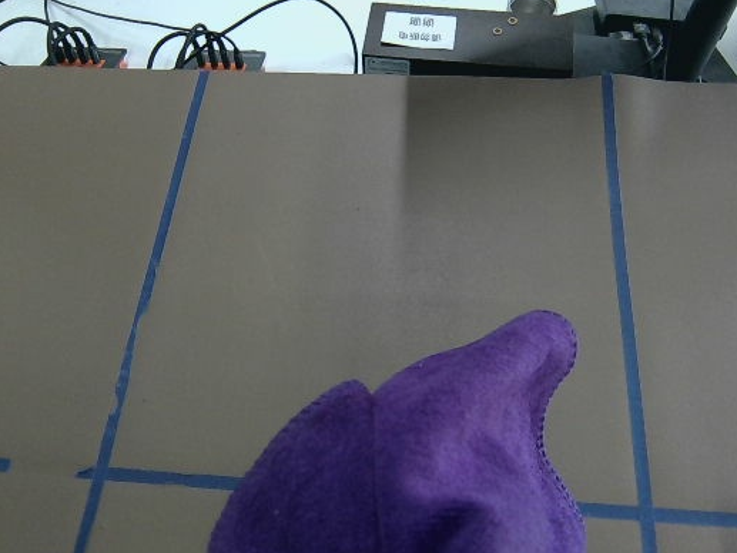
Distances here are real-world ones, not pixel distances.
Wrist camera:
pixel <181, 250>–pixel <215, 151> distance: 10.8 centimetres
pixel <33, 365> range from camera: 53.9 centimetres
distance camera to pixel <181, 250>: 58.1 centimetres
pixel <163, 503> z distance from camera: 48.8 centimetres
